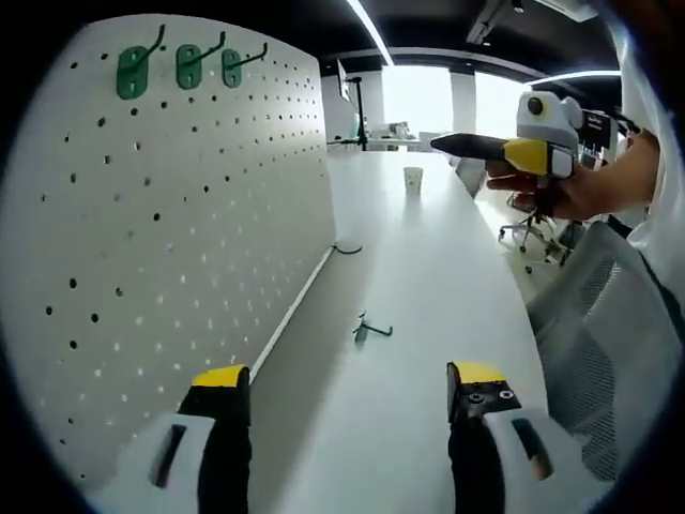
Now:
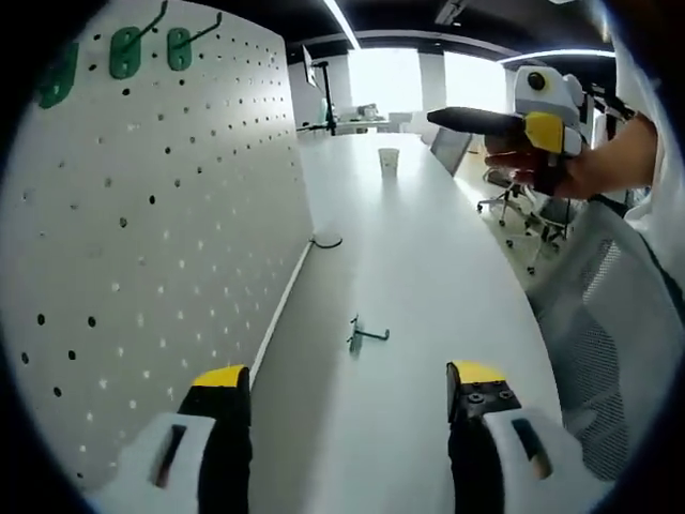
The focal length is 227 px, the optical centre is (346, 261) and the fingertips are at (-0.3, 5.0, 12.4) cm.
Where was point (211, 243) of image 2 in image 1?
[231, 244]
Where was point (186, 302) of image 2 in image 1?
[201, 295]
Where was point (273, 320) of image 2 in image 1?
[285, 318]
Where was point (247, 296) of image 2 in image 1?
[261, 295]
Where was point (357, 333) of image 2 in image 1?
[363, 326]
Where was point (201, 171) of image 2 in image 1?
[230, 179]
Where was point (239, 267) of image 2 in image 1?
[256, 267]
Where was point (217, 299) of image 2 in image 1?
[232, 294]
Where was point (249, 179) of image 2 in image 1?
[277, 187]
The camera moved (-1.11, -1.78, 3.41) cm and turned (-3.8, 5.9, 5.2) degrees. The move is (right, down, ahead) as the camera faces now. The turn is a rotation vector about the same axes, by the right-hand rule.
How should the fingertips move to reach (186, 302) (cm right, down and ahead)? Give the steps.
Same point in image 1: (201, 295)
Lens distortion: too large to triangulate
Estimated depth: about 13.4 cm
Right of the camera: about -11.7 cm
Down from the camera: about 3.0 cm
From the fingertips = (right, down, depth) - fingertips = (-11.7, 3.0, 13.4) - (-0.3, 5.0, 12.4) = (-11.4, -2.0, 1.0) cm
Between the fingers? no
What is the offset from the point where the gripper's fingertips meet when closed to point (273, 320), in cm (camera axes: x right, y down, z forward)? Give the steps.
Same point in image 1: (285, 318)
Lens distortion: too large to triangulate
Estimated depth: about 27.0 cm
Right of the camera: about -9.2 cm
Down from the camera: about 7.4 cm
From the fingertips = (right, down, depth) - fingertips = (-9.2, 7.4, 27.0) - (-0.3, 5.0, 12.4) = (-8.9, 2.4, 14.6) cm
Between the fingers? no
